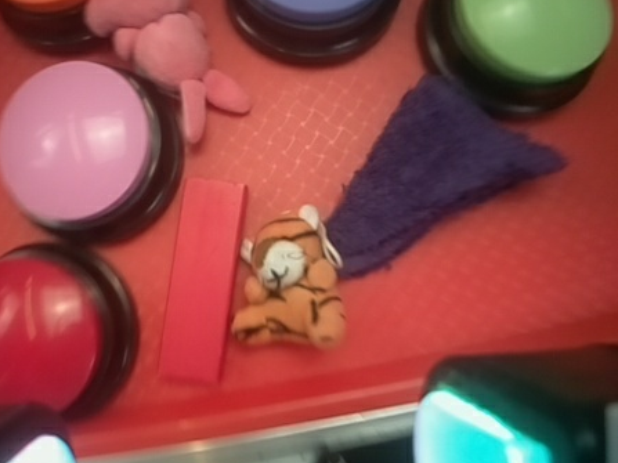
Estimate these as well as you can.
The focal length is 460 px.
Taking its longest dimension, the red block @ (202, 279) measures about 9 cm.
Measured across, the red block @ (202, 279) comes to 3 cm.
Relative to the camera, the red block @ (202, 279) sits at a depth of 20 cm.
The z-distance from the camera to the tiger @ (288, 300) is 19 cm.
